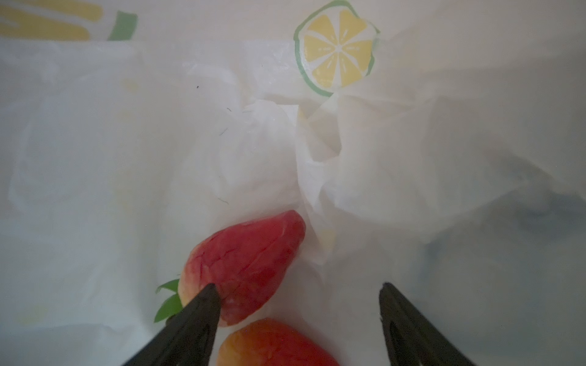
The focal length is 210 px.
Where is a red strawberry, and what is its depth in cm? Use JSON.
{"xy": [250, 263], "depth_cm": 10.5}
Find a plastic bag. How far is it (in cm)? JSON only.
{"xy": [127, 142], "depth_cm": 18.9}
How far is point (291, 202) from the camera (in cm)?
14.8
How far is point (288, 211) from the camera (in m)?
0.139
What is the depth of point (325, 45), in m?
0.174
